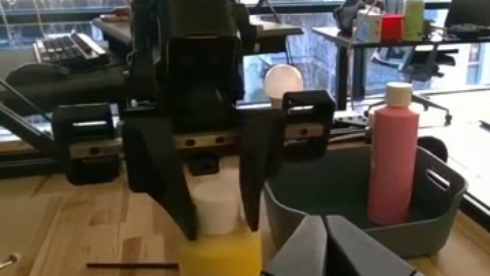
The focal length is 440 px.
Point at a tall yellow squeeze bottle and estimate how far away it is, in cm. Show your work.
Location: (220, 258)
Edges: (178, 254), (261, 254)
Size in pixels = 261 - 178 = 83 px
Actual size ≈ 4.7 cm
Distance from the camera = focal length · actual size / size in pixels = 440 · 4.7 / 83 = 24.9 cm
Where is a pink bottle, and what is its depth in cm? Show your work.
Location: (396, 119)
Edges: (371, 152), (415, 155)
Size in pixels = √((415 - 371)² + (155 - 152)²) = 44 px
Actual size ≈ 4.8 cm
Distance from the camera = focal length · actual size / size in pixels = 440 · 4.8 / 44 = 48.0 cm
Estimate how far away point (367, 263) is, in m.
0.078
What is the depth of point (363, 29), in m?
2.401
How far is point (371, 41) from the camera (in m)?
2.357
